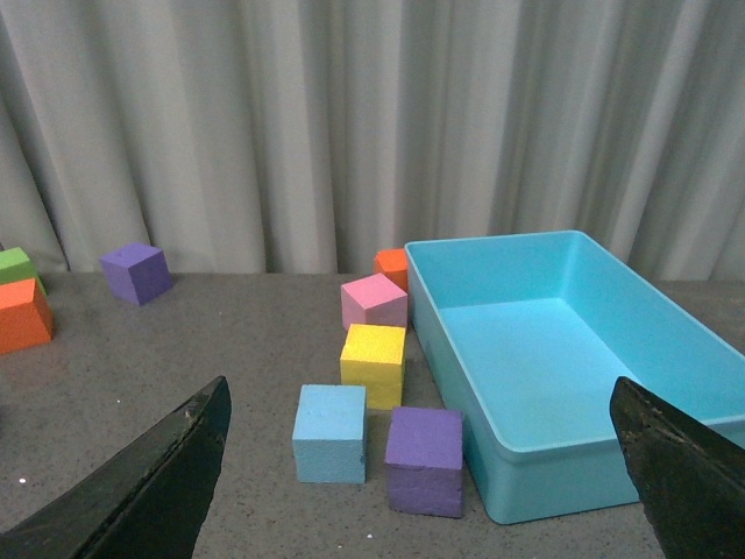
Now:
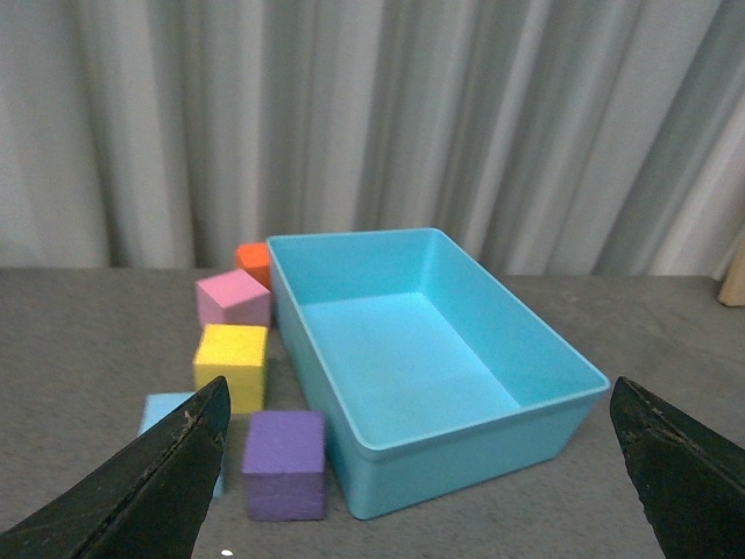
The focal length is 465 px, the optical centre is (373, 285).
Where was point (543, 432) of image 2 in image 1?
hidden
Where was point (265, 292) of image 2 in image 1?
[403, 295]
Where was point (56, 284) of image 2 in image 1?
[225, 287]
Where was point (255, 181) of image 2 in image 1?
[393, 190]
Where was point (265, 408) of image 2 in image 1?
[404, 404]
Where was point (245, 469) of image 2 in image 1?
[387, 460]
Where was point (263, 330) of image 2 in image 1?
[401, 330]
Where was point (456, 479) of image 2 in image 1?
[604, 494]
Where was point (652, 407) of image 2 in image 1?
on the gripper
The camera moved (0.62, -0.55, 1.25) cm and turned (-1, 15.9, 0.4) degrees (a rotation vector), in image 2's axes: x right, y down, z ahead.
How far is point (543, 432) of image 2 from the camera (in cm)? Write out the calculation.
Same point in image 1: hidden, so can't triangulate
Depth by eye ≈ 38.3 cm
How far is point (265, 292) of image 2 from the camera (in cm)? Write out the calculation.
Same point in image 1: (403, 295)
Lens distortion: small
Corrected for the turn = (403, 295) rotated by (1, -15.9, -0.4) degrees = (272, 287)
Shift in x = 272 − 265 = 7 px, too small to triangulate
Depth by eye ≈ 50.5 cm
